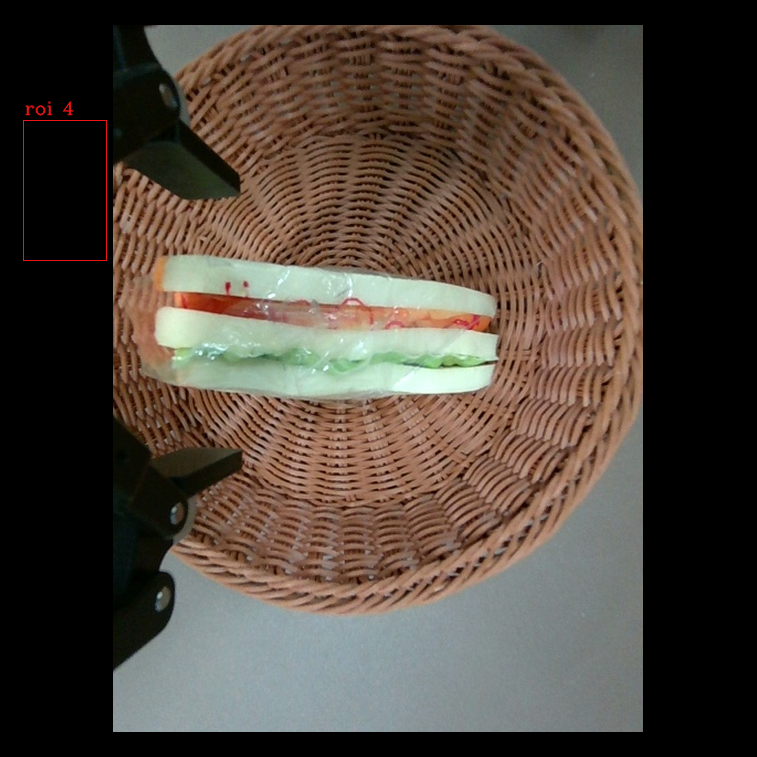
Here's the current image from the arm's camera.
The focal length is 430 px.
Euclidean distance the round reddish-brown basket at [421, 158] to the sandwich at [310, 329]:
14.6 centimeters
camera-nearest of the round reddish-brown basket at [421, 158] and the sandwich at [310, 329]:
The sandwich
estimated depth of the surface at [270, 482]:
25.3 centimeters
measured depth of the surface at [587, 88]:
23.9 centimeters
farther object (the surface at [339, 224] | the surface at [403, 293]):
The surface at [339, 224]
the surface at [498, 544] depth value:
18.5 centimeters
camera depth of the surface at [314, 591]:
19.6 centimeters
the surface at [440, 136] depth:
23.7 centimeters
